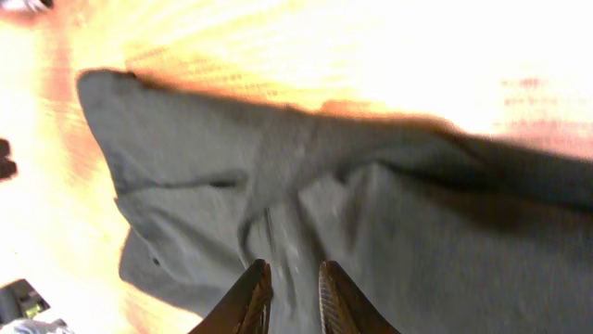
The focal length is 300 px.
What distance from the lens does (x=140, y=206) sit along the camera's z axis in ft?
0.853

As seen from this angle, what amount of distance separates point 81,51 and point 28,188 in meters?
0.351

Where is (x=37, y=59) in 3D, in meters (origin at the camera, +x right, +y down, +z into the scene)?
(-0.330, -0.136, 0.383)

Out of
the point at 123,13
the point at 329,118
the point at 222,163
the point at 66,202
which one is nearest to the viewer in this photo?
the point at 329,118

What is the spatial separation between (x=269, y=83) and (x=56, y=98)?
34.3 cm

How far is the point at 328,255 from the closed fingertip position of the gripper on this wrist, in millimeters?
79

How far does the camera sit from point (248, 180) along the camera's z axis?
0.623 feet

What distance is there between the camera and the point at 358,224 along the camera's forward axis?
157 millimetres

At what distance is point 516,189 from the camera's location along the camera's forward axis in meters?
0.128

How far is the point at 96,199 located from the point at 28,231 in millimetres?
350

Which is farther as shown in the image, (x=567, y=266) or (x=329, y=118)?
(x=329, y=118)

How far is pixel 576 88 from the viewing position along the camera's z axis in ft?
0.365

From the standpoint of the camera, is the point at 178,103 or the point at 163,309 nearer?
the point at 178,103

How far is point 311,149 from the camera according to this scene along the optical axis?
0.167 m

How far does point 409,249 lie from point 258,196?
0.300ft

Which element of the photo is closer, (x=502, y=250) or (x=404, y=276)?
(x=502, y=250)

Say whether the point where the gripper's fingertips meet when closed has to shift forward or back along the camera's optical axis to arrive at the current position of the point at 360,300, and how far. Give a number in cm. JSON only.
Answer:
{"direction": "back", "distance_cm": 2.9}

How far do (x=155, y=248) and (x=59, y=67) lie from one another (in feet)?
0.855

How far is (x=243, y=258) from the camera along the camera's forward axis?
0.205 m

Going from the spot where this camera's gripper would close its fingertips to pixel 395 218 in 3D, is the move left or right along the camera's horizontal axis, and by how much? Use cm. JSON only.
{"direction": "right", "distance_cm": 4.9}

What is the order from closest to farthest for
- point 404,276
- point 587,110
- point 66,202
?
point 587,110, point 404,276, point 66,202

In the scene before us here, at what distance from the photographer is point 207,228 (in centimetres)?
22.5

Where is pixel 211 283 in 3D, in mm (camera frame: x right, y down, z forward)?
(-65, 94, 239)

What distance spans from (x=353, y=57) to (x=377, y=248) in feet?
0.323

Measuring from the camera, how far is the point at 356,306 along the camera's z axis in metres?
0.063

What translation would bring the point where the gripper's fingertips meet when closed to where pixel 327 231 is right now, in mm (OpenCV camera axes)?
(19, 2, 73)

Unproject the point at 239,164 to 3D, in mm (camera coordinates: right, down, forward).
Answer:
(-34, -1, 190)
